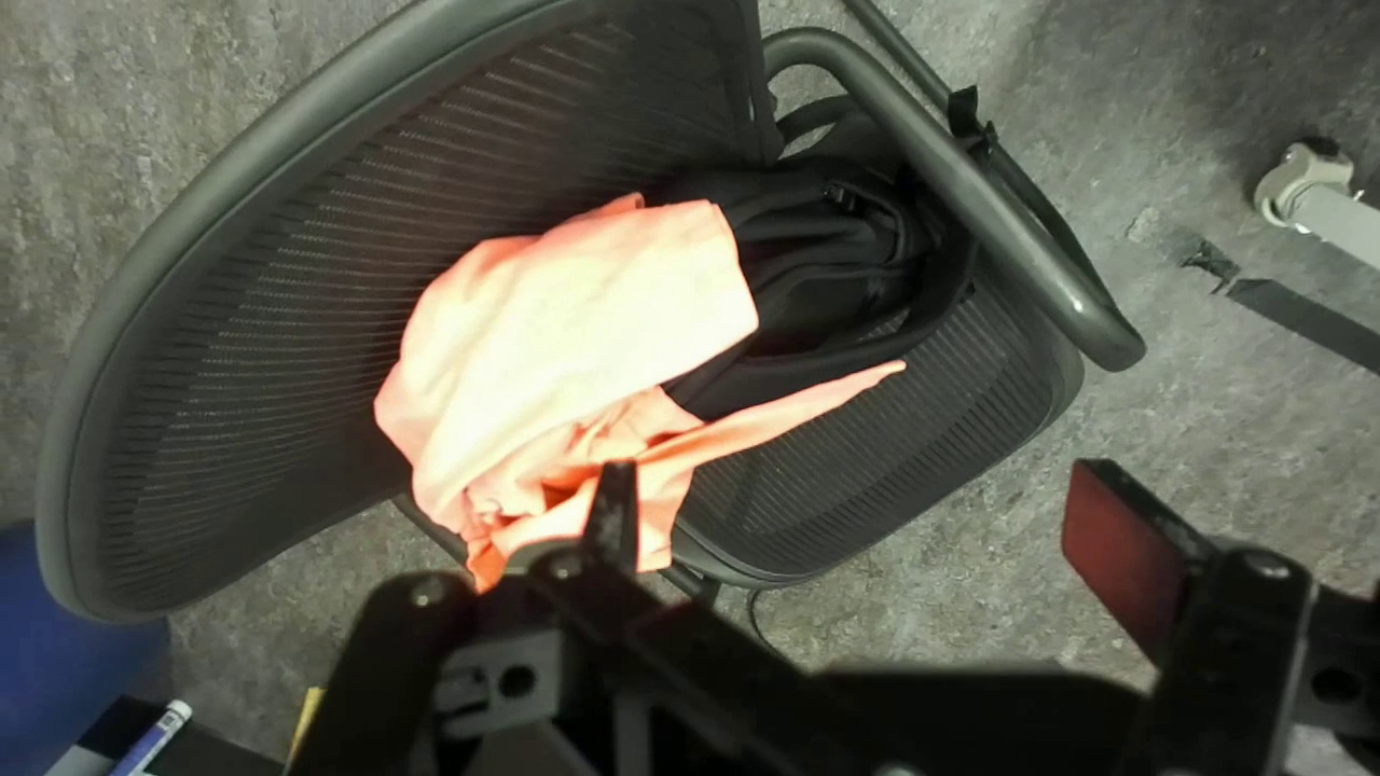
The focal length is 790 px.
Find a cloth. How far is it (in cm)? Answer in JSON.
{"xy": [577, 314], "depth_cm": 37.3}
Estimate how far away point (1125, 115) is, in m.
1.098
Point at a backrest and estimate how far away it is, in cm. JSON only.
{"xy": [505, 111], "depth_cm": 31.8}
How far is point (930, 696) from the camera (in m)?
0.091
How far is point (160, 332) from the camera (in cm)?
33.5
